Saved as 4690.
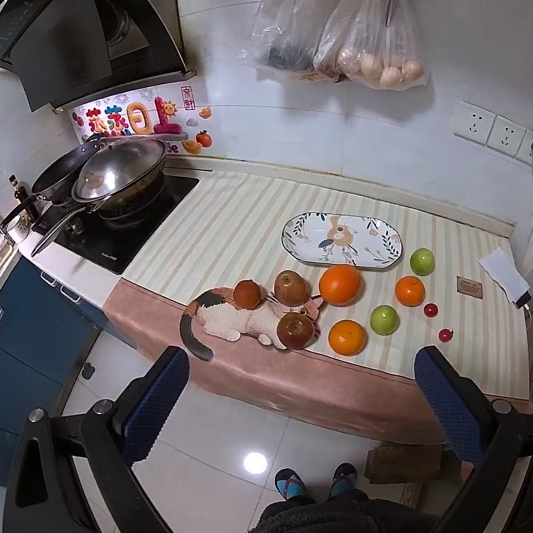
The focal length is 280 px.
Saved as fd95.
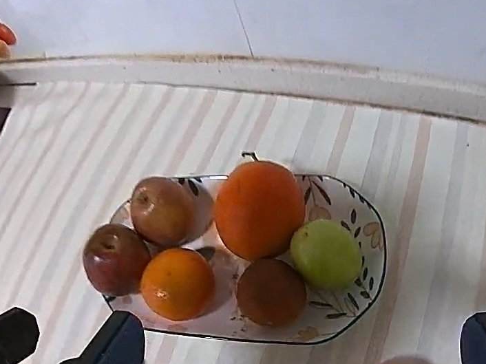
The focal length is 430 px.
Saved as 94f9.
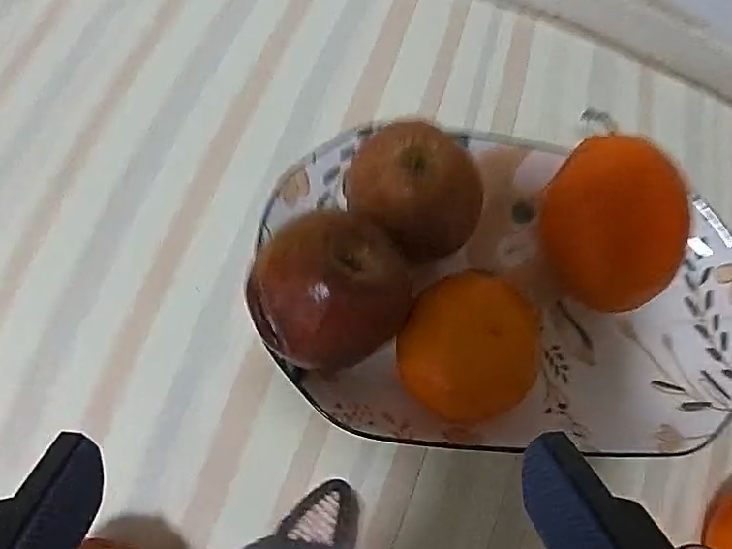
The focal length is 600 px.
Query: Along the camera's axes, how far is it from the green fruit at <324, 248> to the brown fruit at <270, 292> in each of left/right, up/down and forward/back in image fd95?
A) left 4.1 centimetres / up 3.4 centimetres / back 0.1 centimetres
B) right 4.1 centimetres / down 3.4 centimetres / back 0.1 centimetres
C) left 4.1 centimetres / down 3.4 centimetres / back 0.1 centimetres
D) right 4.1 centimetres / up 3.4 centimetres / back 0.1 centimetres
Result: C
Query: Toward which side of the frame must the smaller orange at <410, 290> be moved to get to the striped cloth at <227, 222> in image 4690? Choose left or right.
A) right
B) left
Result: B
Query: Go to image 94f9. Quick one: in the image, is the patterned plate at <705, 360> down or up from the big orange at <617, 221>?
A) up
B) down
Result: B
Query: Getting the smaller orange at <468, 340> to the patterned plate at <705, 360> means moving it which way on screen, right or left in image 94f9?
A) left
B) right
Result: B
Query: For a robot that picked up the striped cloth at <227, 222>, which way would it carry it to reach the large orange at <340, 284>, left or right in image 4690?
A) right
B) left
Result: A
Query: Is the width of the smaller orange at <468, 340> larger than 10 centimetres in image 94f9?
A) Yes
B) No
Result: B
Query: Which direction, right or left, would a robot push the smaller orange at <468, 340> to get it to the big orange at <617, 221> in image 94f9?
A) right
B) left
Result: A
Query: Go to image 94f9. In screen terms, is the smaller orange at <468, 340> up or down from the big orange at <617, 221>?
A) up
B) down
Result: B
